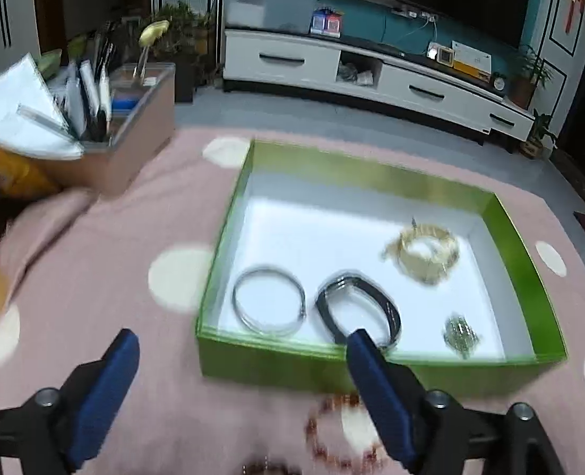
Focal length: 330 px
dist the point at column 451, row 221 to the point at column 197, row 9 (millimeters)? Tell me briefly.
Straight-line distance, the point at column 451, row 221 to the point at column 197, row 9: 1915 millimeters.

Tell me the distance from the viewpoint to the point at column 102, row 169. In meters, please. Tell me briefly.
The point at column 102, row 169 is at a depth of 0.285 meters.

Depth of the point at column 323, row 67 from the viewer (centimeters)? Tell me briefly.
The estimated depth of the point at column 323, row 67 from the camera is 156.7 centimeters.

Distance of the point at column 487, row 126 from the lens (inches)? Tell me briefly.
The distance from the camera to the point at column 487, row 126 is 69.2 inches.

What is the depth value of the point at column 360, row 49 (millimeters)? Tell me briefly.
The range from the camera to the point at column 360, row 49 is 1491 millimeters.

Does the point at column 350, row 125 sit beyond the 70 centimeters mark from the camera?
Yes

